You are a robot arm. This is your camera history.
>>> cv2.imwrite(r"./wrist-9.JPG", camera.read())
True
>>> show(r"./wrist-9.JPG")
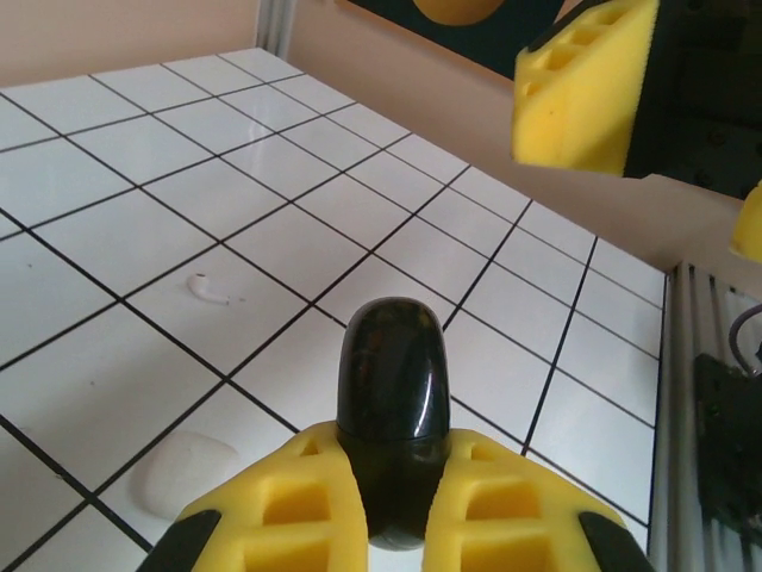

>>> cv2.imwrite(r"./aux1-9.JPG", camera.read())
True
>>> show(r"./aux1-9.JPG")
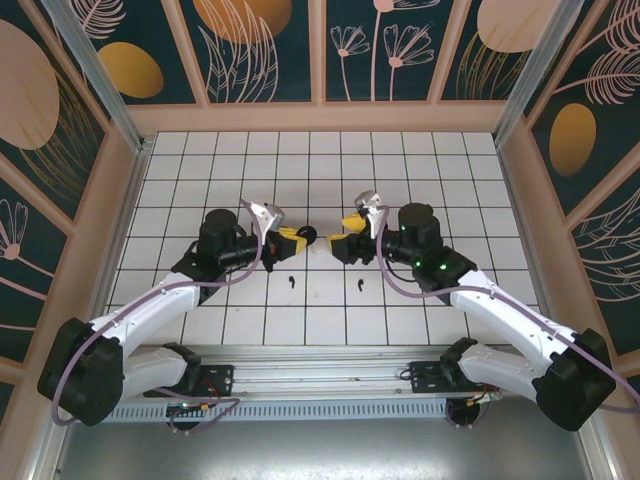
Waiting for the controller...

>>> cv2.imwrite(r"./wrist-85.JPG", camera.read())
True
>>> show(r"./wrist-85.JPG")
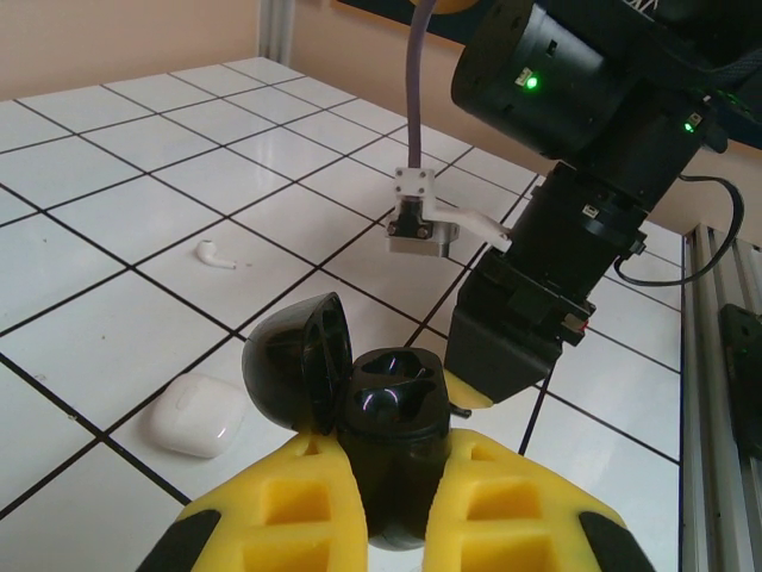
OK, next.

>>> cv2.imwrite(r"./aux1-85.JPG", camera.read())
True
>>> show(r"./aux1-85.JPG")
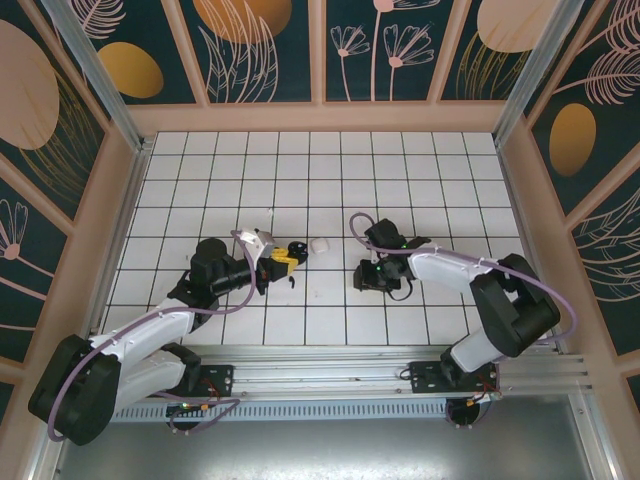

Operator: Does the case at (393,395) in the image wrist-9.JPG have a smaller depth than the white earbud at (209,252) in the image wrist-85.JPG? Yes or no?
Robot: yes
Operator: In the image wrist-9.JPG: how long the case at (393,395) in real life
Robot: 47 mm
